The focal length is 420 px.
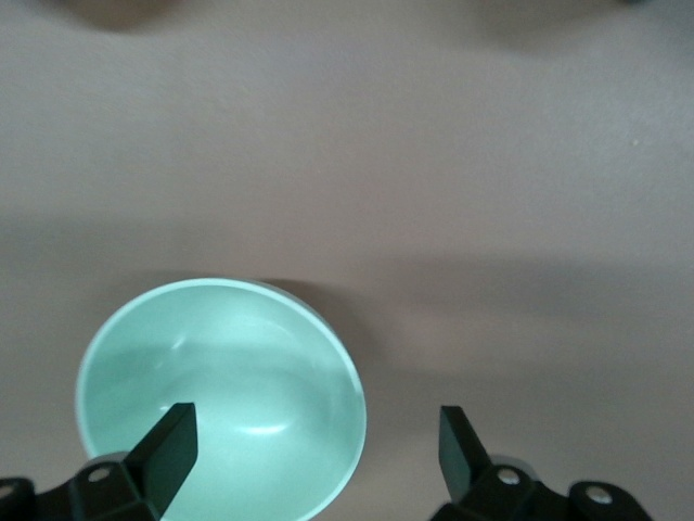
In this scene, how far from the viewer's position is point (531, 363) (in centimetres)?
23.9

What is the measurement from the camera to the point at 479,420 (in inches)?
9.72

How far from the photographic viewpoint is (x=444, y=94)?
210 millimetres

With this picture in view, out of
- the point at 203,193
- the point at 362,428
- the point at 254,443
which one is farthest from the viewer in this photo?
the point at 254,443

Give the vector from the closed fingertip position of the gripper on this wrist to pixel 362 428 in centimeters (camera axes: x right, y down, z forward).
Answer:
(1.7, 2.0, 3.6)

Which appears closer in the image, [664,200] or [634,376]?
[664,200]

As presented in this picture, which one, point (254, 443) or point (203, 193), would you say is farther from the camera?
point (254, 443)

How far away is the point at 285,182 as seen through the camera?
221 mm

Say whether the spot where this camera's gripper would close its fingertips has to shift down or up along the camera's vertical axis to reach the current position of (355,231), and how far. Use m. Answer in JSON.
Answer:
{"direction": "up", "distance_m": 0.076}

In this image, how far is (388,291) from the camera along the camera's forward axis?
232 mm

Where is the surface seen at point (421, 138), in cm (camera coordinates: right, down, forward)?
(3.7, -6.3, 21.4)

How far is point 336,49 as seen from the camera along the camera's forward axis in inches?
8.14

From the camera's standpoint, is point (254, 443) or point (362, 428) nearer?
point (362, 428)

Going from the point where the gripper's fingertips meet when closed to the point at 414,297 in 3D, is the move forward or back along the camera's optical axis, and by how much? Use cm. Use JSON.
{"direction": "forward", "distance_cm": 6.8}

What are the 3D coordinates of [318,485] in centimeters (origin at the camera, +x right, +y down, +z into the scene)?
(-1.6, 11.6, 21.7)

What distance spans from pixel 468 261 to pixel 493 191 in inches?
1.53

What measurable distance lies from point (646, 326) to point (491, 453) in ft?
0.38

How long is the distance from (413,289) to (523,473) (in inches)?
5.24

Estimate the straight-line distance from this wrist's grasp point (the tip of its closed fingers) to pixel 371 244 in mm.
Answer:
96

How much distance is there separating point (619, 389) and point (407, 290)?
5.43 inches

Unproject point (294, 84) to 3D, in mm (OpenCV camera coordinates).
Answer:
(-28, -90, 210)

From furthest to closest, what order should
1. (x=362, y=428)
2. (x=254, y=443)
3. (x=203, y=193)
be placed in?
(x=254, y=443) > (x=203, y=193) > (x=362, y=428)

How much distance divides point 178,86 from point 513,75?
169 millimetres

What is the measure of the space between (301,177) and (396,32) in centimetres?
8.5

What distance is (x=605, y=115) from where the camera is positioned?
210 mm

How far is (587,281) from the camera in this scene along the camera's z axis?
8.98 inches

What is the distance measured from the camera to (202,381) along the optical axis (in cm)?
24.3
